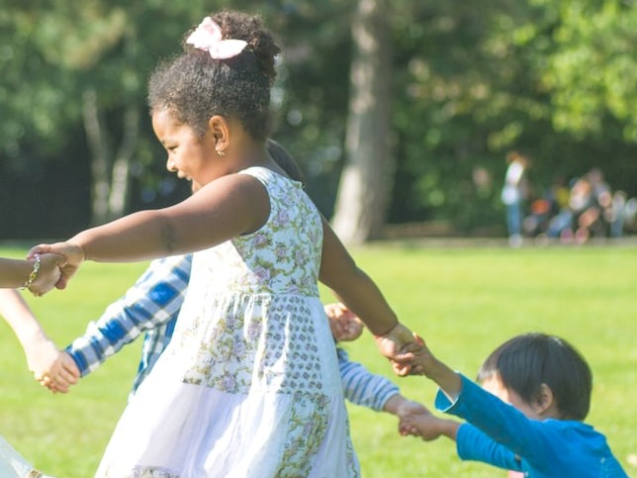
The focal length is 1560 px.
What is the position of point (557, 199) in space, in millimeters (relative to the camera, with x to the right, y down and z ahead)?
(4992, -818, 33231)

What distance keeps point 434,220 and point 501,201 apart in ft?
10.7

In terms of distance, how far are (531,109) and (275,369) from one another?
30363mm

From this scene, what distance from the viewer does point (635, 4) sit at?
25.1 metres

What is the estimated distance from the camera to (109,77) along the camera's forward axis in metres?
32.9

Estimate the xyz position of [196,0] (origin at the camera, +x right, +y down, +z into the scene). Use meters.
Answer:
(-2.18, -4.24, 27.82)

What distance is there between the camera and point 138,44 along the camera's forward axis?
30651 millimetres

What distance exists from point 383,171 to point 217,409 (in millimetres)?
27281

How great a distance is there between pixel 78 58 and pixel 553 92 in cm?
1072

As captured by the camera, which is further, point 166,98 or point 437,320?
point 437,320

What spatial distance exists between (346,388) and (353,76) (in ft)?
98.6

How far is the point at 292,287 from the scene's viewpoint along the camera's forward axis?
12.7 ft

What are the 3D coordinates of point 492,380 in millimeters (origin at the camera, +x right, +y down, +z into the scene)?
(507, 417, 4610)

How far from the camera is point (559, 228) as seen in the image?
105 ft

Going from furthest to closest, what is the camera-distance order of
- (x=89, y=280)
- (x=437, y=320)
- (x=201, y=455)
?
(x=89, y=280) > (x=437, y=320) > (x=201, y=455)

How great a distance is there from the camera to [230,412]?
3795 mm

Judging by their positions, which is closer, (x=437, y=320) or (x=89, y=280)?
(x=437, y=320)

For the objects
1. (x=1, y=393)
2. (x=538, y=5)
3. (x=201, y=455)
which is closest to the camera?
(x=201, y=455)

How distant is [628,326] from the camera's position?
13758mm

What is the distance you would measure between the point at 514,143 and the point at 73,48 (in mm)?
11433

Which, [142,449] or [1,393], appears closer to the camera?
[142,449]

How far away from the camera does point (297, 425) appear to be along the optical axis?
3.79 m

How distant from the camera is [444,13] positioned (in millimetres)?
27114
